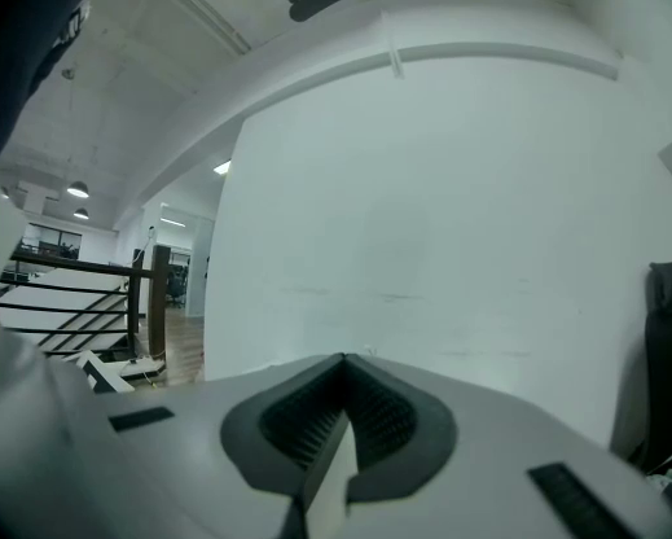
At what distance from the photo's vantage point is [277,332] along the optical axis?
716mm

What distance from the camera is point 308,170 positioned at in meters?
0.716

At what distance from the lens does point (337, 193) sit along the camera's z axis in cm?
65.4

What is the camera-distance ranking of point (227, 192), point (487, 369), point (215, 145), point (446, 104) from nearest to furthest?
point (487, 369)
point (446, 104)
point (227, 192)
point (215, 145)

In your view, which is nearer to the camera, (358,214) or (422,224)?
(422,224)

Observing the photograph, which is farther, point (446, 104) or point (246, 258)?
point (246, 258)

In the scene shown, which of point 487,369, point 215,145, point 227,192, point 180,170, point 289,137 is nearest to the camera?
point 487,369

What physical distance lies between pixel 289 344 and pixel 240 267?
15.89 inches

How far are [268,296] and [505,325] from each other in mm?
794

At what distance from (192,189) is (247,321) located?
3784 mm

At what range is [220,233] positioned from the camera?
92.0 cm

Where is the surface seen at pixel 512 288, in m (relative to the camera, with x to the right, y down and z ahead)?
(0.474, 0.058, 0.413)

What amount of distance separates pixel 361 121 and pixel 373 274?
59.4 cm

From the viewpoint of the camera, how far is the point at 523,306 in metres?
0.395

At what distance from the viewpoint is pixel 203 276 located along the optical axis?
365.0cm

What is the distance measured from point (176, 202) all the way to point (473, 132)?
14.161 ft

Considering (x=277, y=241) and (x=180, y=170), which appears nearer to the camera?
(x=277, y=241)

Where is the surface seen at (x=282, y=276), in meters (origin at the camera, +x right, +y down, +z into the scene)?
(-0.199, 0.028, 0.724)

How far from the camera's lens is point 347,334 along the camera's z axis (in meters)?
0.603

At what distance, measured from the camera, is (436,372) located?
0.483 metres

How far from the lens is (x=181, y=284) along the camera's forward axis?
12.856 ft

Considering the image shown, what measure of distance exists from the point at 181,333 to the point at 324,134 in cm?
373.8

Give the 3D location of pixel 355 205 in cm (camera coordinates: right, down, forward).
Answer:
(6.3, -21.3, 62.2)
